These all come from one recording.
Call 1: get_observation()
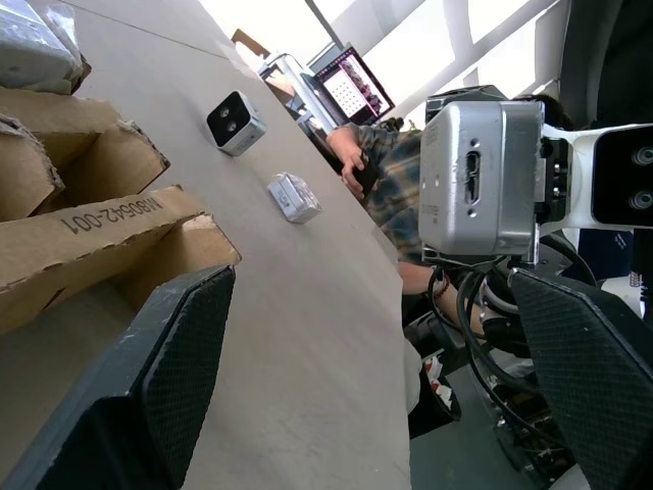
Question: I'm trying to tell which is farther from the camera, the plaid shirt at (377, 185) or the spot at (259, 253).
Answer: the plaid shirt at (377, 185)

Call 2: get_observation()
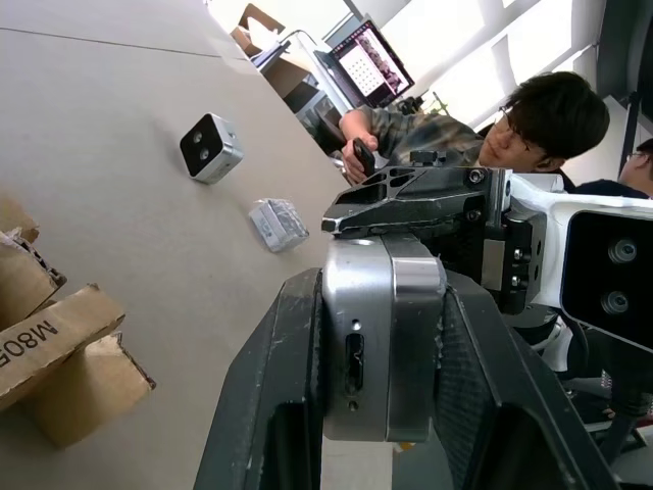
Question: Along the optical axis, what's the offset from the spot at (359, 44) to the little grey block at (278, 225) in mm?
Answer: approximately -1072 millimetres

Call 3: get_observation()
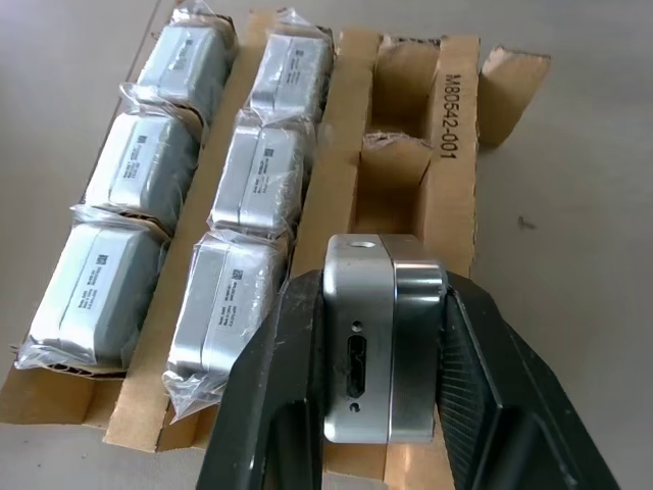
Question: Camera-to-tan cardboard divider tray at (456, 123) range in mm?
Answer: approximately 156 millimetres

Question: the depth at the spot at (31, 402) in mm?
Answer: approximately 134 millimetres

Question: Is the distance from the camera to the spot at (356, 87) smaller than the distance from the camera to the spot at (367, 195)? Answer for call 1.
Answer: nope

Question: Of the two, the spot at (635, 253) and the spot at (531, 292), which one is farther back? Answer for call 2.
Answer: the spot at (531, 292)

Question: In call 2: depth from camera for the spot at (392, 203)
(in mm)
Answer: approximately 104 millimetres

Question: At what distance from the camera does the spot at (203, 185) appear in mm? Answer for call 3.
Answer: approximately 146 millimetres

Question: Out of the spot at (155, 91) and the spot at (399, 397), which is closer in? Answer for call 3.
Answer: the spot at (399, 397)

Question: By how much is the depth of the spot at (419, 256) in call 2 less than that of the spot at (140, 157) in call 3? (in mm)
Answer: 58 millimetres

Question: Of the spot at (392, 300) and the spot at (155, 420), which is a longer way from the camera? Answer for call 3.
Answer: the spot at (155, 420)

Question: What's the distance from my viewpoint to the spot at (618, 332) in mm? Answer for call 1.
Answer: approximately 67 millimetres

